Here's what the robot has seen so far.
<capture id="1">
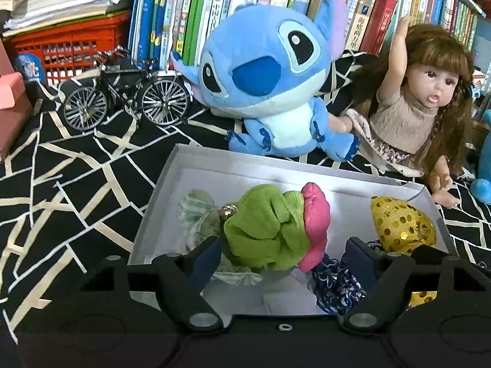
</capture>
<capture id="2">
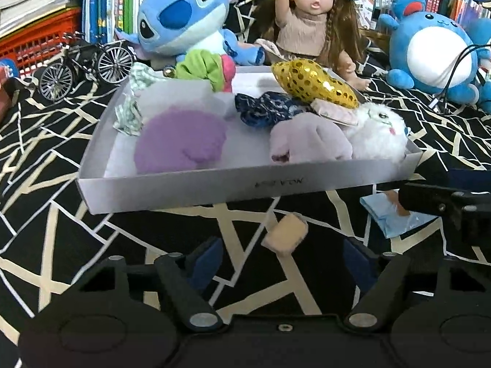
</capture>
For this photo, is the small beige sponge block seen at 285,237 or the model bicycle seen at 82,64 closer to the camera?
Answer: the small beige sponge block
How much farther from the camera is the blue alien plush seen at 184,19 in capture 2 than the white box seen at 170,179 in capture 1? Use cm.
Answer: 7cm
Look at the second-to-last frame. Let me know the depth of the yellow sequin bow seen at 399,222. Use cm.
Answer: about 21cm
